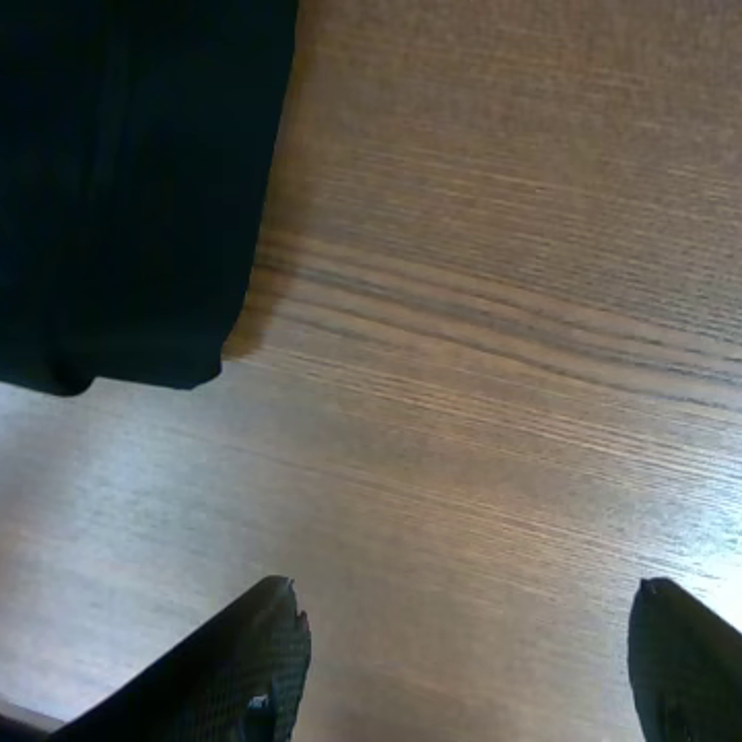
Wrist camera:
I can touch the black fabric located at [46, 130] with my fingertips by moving 15.8 cm left, 4.9 cm up and 19.1 cm forward.
